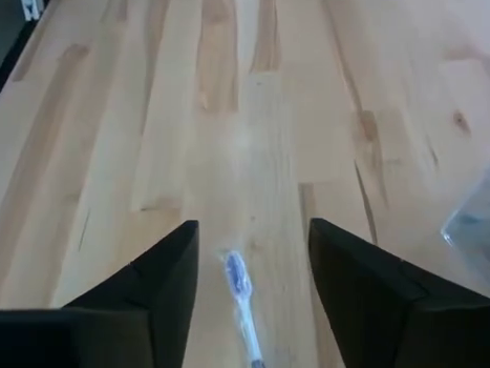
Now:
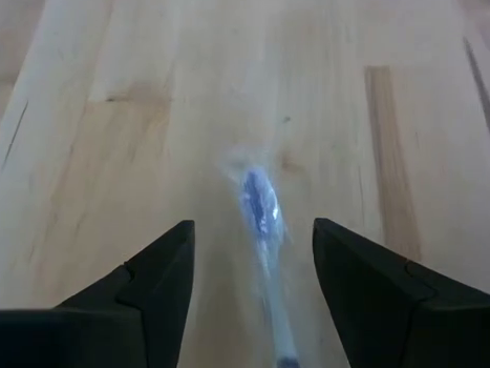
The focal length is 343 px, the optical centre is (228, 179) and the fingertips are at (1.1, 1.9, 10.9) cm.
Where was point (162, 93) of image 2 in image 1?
[176, 203]
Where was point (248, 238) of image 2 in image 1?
[230, 295]
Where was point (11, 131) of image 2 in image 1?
[80, 232]
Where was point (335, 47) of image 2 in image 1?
[280, 170]
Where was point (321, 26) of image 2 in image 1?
[272, 156]
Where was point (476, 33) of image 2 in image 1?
[362, 160]
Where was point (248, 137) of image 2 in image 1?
[229, 231]
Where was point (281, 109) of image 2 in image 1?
[249, 212]
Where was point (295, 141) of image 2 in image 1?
[258, 232]
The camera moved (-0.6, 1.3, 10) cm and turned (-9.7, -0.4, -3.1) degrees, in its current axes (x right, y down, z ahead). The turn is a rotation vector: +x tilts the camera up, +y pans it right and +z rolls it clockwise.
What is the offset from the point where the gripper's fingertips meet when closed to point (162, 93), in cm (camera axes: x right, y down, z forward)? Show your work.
Same point in image 1: (176, 203)
Lens distortion: small
Corrected for the turn = (176, 203) rotated by (9.7, 0.4, 3.1) degrees = (179, 142)
Shift in y = 142 - 93 = 49 px
Pixels from centre = 142 - 179 = -37 px
Depth = (focal length × move down - pixels from centre × move ahead) / shift = (343 × 1.3 - (-37) × 10) / 49 = (445.9 - (-370)) / 49 = 815.9 / 49 = 16.7 cm
Right of the camera = (x - centre x) × depth / focal length = (162 - 228) × 16.7 / 343 = -3.2 cm
Down from the camera = (y - centre y) × depth / focal length = (93 - 179) × 16.7 / 343 = -4.2 cm
Offset = (right, down, depth) - fingertips = (-3.2, -4.2, 16.7) - (1.1, 1.9, 10.9) = (-4.3, -6.1, 5.8) cm
Would closing now pinch that exact spot? no
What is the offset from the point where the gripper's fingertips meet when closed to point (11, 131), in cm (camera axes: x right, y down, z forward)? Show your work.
Same point in image 1: (80, 232)
Lens distortion: small
Corrected for the turn = (80, 232) rotated by (9.7, 0.4, 3.1) degrees = (83, 166)
Shift in x = 83 - 11 = 72 px
Pixels from centre = 83 - 228 = -145 px
Depth = (focal length × move right - pixels from centre × move ahead) / shift = (343 × (-0.6) - (-145) × 10) / 72 = (-205.8 - (-1450)) / 72 = 1244.2 / 72 = 17.3 cm
Right of the camera = (x - centre x) × depth / focal length = (11 - 228) × 17.3 / 343 = -10.9 cm
Down from the camera = (y - centre y) × depth / focal length = (131 - 179) × 17.3 / 343 = -2.4 cm
Offset = (right, down, depth) - fingertips = (-10.9, -2.4, 17.3) - (1.1, 1.9, 10.9) = (-12.0, -4.3, 6.4) cm
Would closing now pinch that exact spot? no
